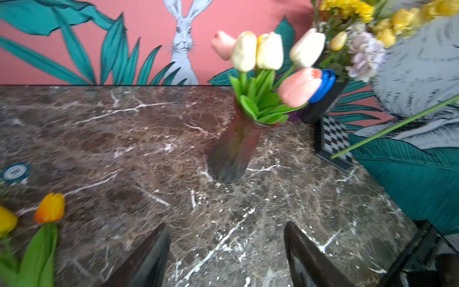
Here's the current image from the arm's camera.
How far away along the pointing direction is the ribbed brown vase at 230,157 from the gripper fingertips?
9.1 inches ahead.
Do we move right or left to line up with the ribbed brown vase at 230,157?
I'd say right.
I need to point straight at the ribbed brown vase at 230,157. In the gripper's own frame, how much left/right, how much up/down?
Shift 0.4 inches right and 4.0 inches down.
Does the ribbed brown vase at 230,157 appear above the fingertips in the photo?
Yes.
